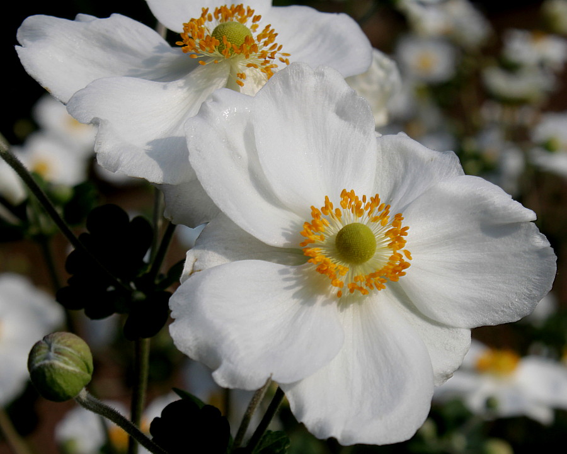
How long is the overlapping petal at (95, 51), as best you can tell (inches)? Number only. Answer: 1.4
How long is the yellow pollen at (232, 40), as best you can tell (inches)? Number only. Answer: 0.9
Tell me how wide the white anemone flower at (343, 259) is. Use inches. Number only. Answer: 2.5
The green flower bud at (60, 366) from the white anemone flower at (343, 259), distance (inches)? Number only. Answer: 2.1
